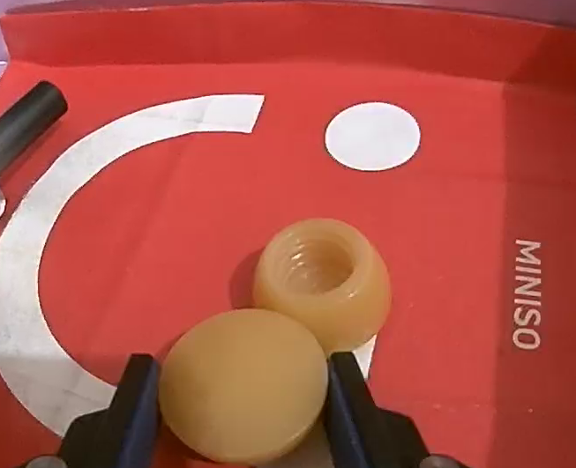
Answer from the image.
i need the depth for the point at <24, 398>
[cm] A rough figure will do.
about 13 cm
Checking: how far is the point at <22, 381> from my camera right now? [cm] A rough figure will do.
about 14 cm
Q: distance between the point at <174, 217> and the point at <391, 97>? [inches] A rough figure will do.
about 4 in
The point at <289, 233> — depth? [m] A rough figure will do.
about 0.14 m
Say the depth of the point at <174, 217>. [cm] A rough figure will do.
about 17 cm
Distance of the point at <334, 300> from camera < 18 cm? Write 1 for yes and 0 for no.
1
